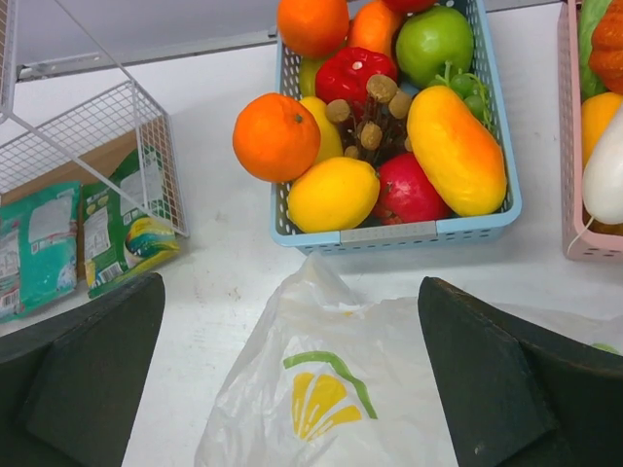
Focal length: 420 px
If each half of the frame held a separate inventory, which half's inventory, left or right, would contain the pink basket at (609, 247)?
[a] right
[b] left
a

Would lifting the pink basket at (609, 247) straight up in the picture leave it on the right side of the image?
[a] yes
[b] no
a

